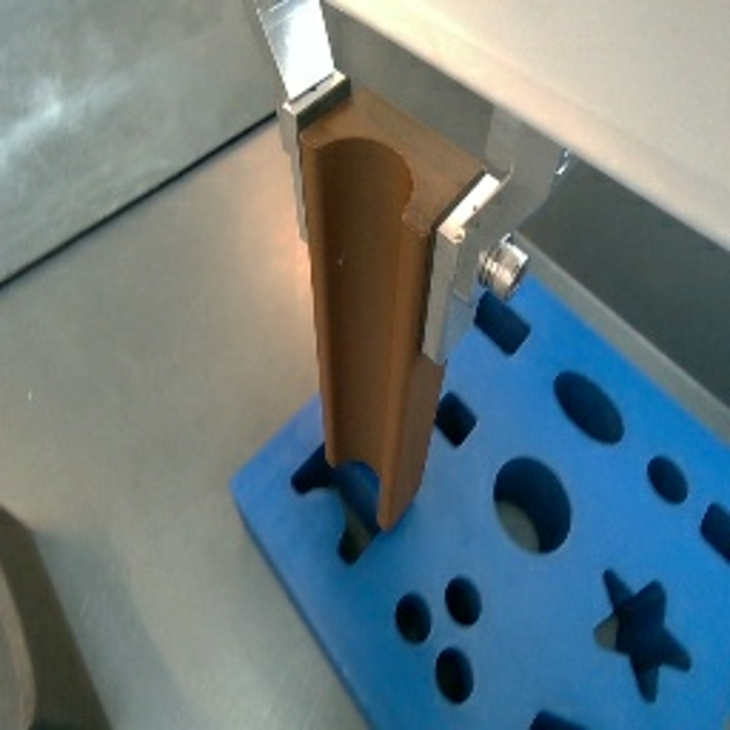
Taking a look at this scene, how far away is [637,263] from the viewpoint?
35.0 cm

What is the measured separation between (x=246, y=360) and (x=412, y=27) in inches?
11.07

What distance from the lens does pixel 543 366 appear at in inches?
11.45

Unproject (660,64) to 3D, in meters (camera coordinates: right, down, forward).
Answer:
(0.044, -0.033, 0.064)

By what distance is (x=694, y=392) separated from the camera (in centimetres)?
34.4

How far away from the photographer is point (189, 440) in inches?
12.49

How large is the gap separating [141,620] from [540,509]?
251 mm

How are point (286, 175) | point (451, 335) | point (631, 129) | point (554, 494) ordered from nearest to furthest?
point (631, 129) → point (451, 335) → point (554, 494) → point (286, 175)

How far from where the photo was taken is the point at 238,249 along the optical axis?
0.399m

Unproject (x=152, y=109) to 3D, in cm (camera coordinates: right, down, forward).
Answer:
(-19.6, -18.4, 42.4)

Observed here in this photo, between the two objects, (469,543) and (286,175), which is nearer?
(469,543)

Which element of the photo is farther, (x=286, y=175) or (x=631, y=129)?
(x=286, y=175)

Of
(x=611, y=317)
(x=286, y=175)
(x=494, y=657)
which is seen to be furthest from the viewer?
(x=286, y=175)

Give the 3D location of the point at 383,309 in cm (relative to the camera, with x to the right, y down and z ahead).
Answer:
(0.9, -1.4, 15.5)

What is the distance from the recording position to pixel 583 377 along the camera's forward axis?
0.951 feet

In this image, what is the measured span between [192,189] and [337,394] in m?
0.318

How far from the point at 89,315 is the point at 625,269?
439mm

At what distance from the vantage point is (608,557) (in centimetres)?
23.7

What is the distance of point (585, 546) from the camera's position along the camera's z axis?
0.239 meters

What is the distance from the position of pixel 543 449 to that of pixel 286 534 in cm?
15.4

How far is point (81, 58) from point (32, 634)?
364mm

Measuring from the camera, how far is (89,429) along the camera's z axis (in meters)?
0.319

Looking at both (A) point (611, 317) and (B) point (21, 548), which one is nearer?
(B) point (21, 548)
